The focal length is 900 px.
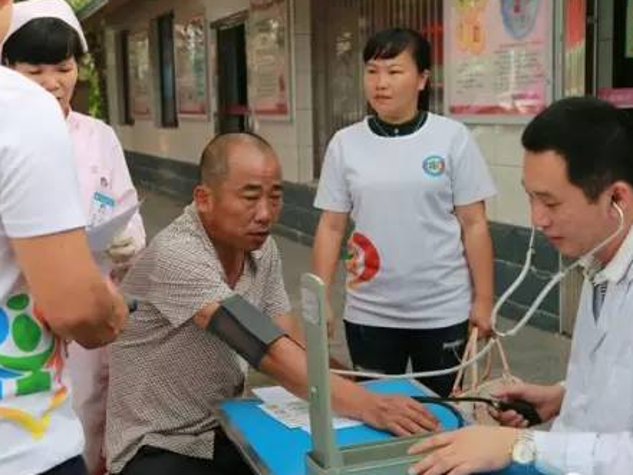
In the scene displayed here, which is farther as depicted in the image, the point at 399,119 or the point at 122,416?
the point at 399,119

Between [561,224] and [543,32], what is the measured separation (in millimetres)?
3373

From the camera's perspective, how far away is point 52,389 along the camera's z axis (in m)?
1.35

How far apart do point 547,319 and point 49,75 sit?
3.45 metres

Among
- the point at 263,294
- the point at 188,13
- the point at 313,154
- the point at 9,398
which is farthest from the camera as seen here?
the point at 188,13

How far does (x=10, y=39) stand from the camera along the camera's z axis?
232 centimetres

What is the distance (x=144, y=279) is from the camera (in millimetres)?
2093

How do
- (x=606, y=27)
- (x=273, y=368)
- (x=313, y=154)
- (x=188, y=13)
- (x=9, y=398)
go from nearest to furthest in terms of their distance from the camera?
(x=9, y=398) → (x=273, y=368) → (x=606, y=27) → (x=313, y=154) → (x=188, y=13)

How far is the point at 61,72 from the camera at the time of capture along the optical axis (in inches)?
92.8

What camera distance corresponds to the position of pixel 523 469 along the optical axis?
5.35ft

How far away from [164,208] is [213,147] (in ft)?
31.0

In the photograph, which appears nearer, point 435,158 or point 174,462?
point 174,462

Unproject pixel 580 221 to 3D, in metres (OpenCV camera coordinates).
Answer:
(0.48, -0.03, 1.66)

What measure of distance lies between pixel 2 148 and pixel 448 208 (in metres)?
1.96

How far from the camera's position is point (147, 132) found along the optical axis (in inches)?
541

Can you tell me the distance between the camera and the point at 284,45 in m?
8.09

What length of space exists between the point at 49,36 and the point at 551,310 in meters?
3.45

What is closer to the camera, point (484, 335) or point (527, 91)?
point (484, 335)

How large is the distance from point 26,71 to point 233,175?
2.33 ft

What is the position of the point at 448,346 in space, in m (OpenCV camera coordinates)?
(0.43, 0.36, 2.98)

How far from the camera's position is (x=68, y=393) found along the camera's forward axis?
4.56 feet

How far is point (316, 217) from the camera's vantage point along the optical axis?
7.67 meters

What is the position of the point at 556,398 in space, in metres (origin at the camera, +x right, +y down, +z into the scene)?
(0.52, 0.35, 1.99)
